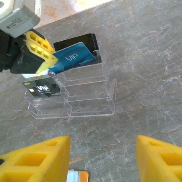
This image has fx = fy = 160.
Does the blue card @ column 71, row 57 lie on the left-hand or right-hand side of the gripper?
Left
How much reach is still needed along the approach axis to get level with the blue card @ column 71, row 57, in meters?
0.191 meters
